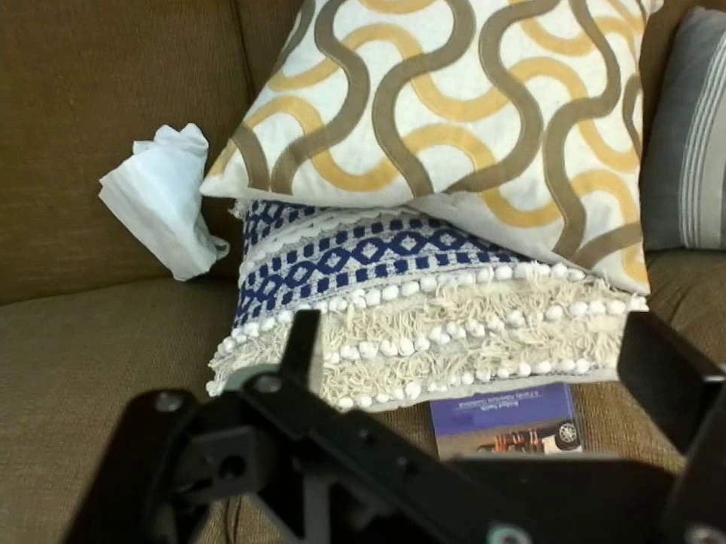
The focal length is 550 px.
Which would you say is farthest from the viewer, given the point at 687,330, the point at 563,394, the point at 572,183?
the point at 687,330

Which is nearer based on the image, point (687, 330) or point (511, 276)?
point (511, 276)

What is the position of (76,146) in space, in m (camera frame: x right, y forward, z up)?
(-0.440, 0.857, 0.194)

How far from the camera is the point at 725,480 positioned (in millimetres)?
81

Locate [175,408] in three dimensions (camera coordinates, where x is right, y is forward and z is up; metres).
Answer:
(-0.035, 0.105, -0.026)

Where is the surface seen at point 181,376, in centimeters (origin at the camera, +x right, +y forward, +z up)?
(-24.3, 74.1, -14.0)

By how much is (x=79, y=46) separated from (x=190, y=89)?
6.53 inches

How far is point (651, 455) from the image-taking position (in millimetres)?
620

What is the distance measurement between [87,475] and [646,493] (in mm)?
707

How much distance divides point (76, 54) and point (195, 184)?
248 millimetres

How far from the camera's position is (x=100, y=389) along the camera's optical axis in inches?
28.78

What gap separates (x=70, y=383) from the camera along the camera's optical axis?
2.441 feet

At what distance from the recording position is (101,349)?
0.790 metres

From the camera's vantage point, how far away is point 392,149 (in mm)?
524

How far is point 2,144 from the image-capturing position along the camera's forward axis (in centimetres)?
86.5

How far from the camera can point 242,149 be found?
53.3 cm

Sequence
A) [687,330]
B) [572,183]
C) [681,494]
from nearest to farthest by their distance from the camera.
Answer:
[681,494] → [572,183] → [687,330]

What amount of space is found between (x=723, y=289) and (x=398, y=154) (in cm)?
53.8

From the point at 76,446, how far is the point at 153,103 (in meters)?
0.488

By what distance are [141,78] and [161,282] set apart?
0.321m

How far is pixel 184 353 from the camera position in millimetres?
777

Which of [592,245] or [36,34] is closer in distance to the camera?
[592,245]

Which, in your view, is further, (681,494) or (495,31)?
(495,31)
